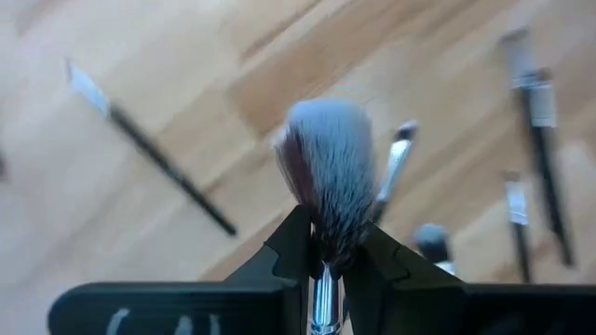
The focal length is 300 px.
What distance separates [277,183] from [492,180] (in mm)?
144

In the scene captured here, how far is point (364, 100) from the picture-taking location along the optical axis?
189 millimetres

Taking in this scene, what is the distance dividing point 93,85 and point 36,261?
115mm

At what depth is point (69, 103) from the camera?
0.576 ft

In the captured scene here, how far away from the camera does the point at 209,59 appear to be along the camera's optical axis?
0.179 m

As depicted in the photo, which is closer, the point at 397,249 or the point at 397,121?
the point at 397,249

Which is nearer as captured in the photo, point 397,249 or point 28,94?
point 397,249

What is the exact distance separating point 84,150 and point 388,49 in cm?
19.5

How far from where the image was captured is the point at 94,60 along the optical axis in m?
0.174

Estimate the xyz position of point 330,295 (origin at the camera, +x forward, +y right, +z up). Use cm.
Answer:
(8.6, 0.9, -3.6)

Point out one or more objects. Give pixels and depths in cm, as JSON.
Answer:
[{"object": "shiny ferrule", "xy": [320, 288], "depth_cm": 8.6}]

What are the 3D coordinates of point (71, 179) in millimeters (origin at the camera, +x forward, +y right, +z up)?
(181, -139, -5)

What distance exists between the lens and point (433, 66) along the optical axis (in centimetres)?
19.0

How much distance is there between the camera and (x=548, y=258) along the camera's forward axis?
0.699 ft

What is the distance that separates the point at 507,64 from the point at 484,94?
24 millimetres

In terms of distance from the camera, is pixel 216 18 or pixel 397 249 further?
pixel 216 18

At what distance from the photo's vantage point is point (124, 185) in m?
0.184

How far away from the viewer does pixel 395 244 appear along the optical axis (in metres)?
0.078
